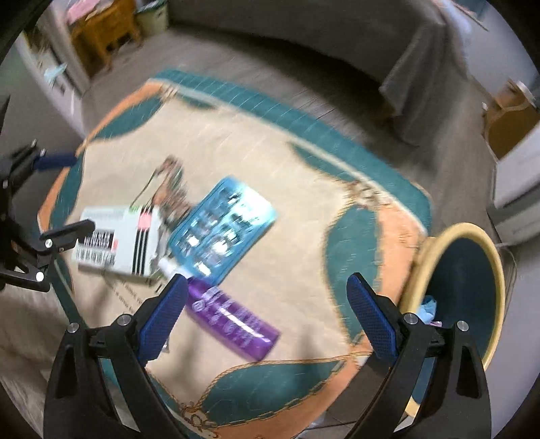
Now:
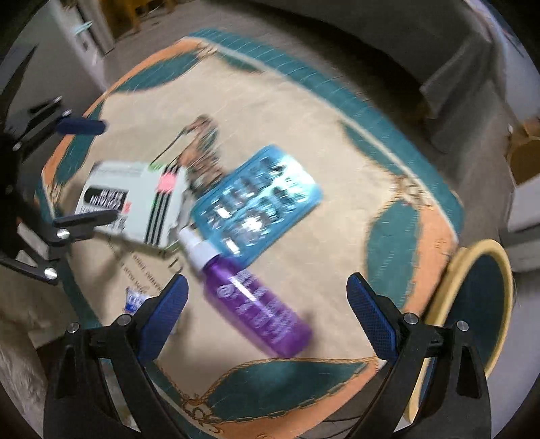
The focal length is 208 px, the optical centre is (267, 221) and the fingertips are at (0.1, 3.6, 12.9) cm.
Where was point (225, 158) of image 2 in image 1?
[191, 194]
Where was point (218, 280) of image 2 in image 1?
[193, 298]
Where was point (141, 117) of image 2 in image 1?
[118, 163]
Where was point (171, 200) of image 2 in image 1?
[150, 235]
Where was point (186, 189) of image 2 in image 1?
[161, 224]
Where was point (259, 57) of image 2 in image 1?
[214, 93]
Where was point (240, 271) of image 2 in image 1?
[209, 288]
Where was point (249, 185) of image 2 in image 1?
[212, 215]
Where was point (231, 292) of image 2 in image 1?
[203, 306]
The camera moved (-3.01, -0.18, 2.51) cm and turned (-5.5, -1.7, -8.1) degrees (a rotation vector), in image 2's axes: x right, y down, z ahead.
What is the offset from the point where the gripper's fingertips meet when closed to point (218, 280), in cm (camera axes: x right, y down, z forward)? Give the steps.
In image 1: (193, 298)
Lens distortion: too large to triangulate
Depth by eye ≈ 13.3 cm
Right of the camera ≈ -3.3 cm
Down from the camera ≈ 4.0 cm
Offset = (right, down, depth) - fingertips = (-3.3, 4.0, 13.3) - (0.1, 3.6, 12.9) = (-3.4, 0.4, 0.4) cm
Between the fingers? maybe
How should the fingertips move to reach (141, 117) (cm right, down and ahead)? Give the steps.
In image 1: (118, 163)
Lens distortion: too large to triangulate
Depth by eye ≈ 19.7 cm
Right of the camera ≈ -15.5 cm
Down from the camera ≈ -12.8 cm
Offset = (right, down, depth) - fingertips = (-15.5, -12.8, 19.7) - (0.1, 3.6, 12.9) = (-15.6, -16.4, 6.8) cm
Between the fingers? no
